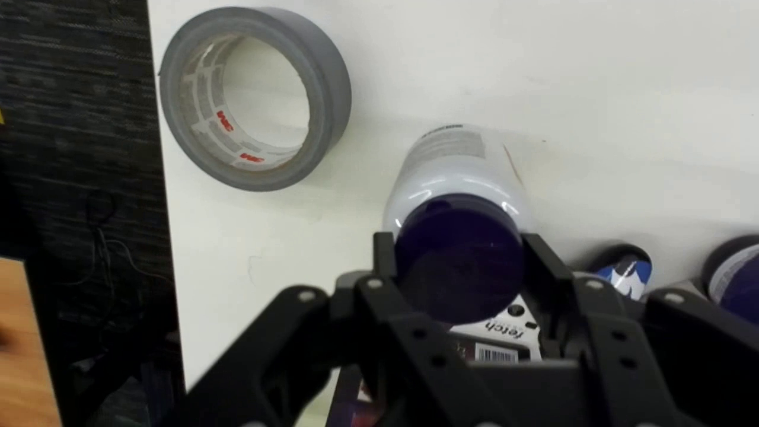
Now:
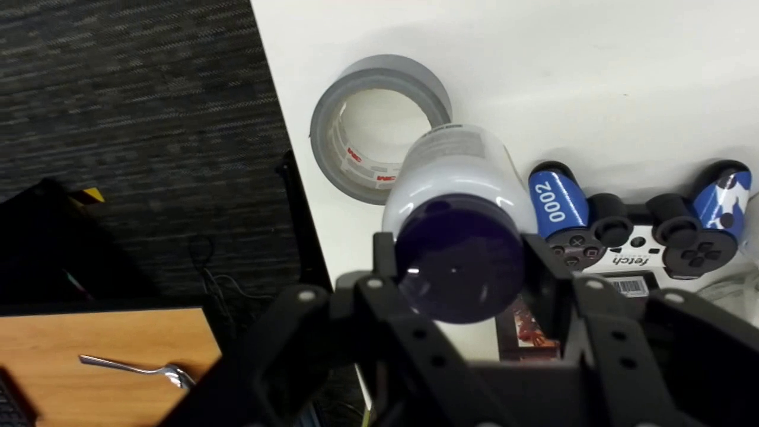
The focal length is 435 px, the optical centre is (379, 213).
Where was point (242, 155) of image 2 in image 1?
hidden
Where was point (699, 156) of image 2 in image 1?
[602, 234]
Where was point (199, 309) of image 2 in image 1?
[20, 263]
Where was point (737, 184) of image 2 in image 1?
[635, 273]
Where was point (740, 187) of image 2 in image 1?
[637, 278]
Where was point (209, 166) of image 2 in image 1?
[135, 120]
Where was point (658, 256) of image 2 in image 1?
[535, 332]
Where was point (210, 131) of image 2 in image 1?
[145, 84]
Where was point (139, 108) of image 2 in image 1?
[73, 35]
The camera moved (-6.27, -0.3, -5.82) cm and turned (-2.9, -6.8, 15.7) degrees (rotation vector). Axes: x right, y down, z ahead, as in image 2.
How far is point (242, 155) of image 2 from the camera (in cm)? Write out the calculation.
Same point in image 1: hidden, so can't triangulate
Depth ≈ 126.0 cm
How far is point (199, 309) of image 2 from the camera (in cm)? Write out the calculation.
Same point in image 1: (20, 263)
Lens distortion: small
Corrected for the turn = (20, 263) rotated by (2.9, 6.8, -15.7) degrees = (122, 318)
Shift in x = 122 - 199 = -77 px
Pixels from centre = 122 - 379 = -257 px
Depth = (focal length * move right - pixels from centre * move ahead) / shift = (435 * (-6.27) - (-257) * (-5.82)) / (-77) = (-2727.45 - 1495.74) / (-77) = -4223.19 / (-77) = 54.8 cm
